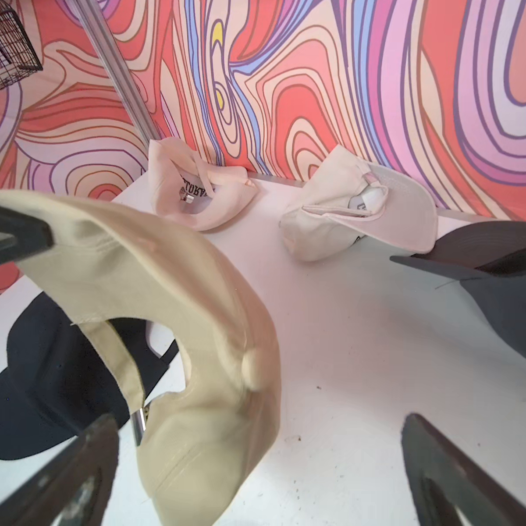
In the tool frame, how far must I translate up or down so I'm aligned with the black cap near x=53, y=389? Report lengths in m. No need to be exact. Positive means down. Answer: 0.16
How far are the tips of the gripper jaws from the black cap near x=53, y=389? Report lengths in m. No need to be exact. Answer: 0.32
